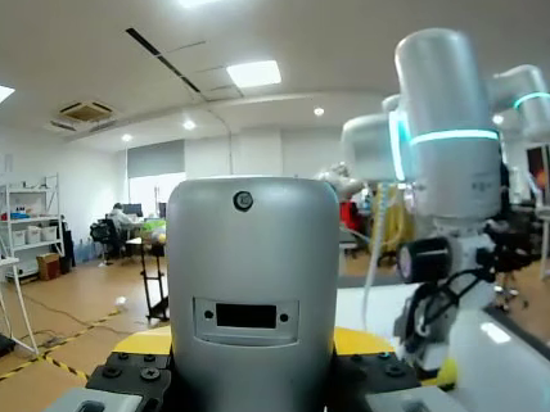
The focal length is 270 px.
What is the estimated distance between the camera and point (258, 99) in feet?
12.709

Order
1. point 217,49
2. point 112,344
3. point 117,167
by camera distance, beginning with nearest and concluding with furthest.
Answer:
point 112,344 < point 217,49 < point 117,167

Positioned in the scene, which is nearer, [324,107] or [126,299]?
[126,299]

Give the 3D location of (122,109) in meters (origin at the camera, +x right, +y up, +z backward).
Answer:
(-2.355, 1.534, -3.589)

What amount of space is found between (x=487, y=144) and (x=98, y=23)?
8.470ft

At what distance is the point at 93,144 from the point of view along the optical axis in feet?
14.713

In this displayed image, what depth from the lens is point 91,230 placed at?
4145mm

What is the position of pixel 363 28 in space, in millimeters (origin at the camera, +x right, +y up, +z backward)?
(892, 1745, -2170)

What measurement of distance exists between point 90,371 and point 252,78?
11.474 ft

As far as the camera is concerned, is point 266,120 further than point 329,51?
Yes

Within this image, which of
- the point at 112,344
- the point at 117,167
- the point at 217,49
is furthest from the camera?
the point at 117,167

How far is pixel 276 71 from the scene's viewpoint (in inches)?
121.00

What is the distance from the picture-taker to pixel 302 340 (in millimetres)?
69

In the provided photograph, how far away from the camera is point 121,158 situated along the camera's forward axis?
5307 millimetres

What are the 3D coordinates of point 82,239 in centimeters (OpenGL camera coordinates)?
(-363.8, -62.1, -421.5)

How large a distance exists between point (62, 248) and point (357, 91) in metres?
5.517

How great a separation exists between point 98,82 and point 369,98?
3.899 metres

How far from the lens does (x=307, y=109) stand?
440.0cm

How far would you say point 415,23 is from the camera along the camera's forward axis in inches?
76.62

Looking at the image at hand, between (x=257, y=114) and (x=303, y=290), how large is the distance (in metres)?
4.702

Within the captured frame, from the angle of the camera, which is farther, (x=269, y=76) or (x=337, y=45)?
(x=269, y=76)

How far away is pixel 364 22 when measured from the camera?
2.057 m

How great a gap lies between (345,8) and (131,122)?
3.778 metres
